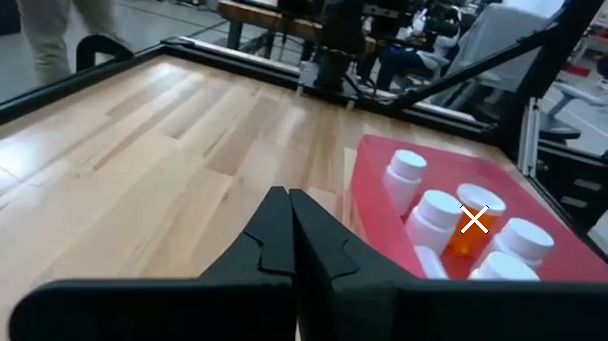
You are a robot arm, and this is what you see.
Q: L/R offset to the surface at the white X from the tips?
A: right 8.1 inches
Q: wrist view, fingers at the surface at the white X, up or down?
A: down
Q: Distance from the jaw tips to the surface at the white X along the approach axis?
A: 8.4 inches
